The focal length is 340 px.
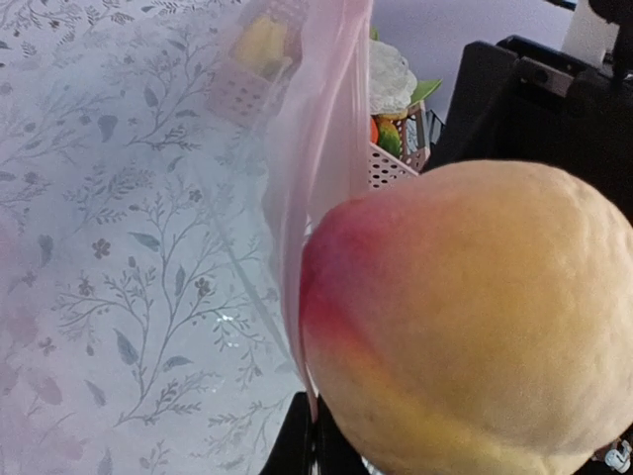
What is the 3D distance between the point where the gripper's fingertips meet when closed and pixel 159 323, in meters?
0.206

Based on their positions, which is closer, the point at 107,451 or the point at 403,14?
the point at 107,451

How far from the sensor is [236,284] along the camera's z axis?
12.08 inches

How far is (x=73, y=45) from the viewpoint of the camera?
0.268 m

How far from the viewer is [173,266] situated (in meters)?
0.277

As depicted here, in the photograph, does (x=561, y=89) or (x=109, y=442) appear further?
(x=109, y=442)

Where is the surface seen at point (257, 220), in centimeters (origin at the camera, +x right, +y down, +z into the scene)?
(-5.7, -1.3, 34.2)

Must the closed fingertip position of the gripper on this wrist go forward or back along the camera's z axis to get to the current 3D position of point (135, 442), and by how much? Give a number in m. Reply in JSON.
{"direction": "forward", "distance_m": 0.113}

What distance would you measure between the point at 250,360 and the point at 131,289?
124mm

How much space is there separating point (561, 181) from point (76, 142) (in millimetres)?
339

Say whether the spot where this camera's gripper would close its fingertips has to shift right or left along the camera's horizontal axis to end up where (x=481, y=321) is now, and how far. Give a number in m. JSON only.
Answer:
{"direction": "right", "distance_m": 0.021}

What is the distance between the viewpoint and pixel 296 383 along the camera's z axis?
307 millimetres

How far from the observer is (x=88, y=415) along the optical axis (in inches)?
7.62

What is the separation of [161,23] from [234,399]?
44.0 cm

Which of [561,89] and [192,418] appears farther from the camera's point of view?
[192,418]

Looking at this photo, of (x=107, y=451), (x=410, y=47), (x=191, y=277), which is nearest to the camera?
(x=107, y=451)

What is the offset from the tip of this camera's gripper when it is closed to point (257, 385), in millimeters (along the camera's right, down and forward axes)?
(-51, 87, 190)

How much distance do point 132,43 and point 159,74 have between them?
0.199 feet

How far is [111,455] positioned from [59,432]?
44 millimetres

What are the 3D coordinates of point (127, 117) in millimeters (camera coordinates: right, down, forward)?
(-186, -115, 288)

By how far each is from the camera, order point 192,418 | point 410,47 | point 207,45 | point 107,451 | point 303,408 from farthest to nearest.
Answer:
point 410,47, point 207,45, point 192,418, point 107,451, point 303,408

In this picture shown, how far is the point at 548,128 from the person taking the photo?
0.101 metres

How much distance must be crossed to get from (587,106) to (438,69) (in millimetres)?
625

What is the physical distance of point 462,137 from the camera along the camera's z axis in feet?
0.286

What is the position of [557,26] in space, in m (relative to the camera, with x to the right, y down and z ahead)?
(0.461, -0.390, 0.438)

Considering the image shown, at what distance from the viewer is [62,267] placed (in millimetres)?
219

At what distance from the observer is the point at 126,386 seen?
220mm
